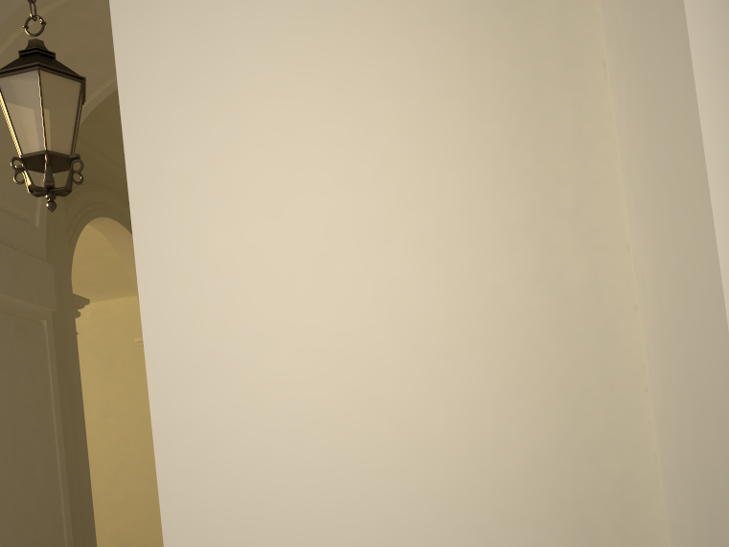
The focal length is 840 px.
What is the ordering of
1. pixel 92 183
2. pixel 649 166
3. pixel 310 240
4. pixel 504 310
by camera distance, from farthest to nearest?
pixel 92 183, pixel 310 240, pixel 504 310, pixel 649 166

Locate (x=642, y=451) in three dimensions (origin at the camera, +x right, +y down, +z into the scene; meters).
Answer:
(0.29, 0.18, 0.85)

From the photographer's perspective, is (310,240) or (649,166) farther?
(310,240)

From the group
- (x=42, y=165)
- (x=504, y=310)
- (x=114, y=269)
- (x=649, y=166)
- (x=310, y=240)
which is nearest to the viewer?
(x=649, y=166)

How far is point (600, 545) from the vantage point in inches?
32.8

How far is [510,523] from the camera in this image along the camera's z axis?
0.85m

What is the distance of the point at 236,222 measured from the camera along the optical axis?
987 mm

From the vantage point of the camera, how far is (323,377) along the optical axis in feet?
3.04

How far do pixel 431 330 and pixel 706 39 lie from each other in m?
0.44

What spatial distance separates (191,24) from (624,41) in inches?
19.8

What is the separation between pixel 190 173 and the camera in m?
1.01

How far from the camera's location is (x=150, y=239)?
100cm

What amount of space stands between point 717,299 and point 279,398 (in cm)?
52

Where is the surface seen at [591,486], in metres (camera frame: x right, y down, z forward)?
(0.24, 0.22, 0.85)

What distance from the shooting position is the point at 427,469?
88cm

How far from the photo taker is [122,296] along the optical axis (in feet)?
66.1

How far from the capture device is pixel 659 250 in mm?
724

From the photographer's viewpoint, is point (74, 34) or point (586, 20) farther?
point (74, 34)

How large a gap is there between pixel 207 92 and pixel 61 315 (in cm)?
879

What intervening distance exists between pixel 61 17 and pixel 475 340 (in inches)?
265

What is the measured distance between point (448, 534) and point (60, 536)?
22.7ft

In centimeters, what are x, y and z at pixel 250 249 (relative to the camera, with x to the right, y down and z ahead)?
(-13, -3, 98)

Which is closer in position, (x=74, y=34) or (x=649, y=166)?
(x=649, y=166)
